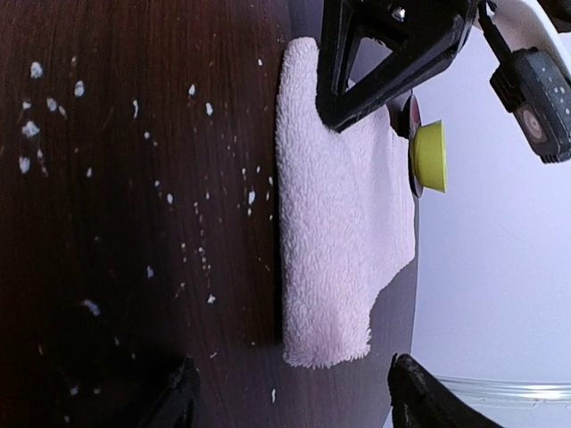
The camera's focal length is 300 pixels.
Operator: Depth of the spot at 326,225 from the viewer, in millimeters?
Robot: 135 mm
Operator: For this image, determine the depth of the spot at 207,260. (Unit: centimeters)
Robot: 10.3 cm
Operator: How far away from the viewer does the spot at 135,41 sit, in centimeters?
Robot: 7.2 cm
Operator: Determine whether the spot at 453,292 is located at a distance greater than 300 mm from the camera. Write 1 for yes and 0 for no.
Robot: 1
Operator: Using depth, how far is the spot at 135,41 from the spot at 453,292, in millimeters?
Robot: 668 mm
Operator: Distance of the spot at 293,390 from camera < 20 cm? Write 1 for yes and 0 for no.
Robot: 1
